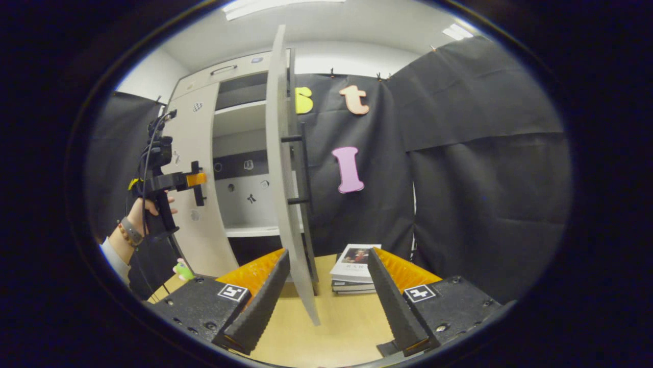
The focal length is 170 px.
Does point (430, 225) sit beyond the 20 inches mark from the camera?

Yes

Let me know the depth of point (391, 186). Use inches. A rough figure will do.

Approximately 41 inches

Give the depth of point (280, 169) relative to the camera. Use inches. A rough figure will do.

Approximately 7 inches

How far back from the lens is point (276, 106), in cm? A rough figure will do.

Approximately 18 centimetres

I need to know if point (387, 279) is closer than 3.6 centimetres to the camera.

No

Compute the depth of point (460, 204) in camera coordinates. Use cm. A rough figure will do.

Approximately 66 centimetres

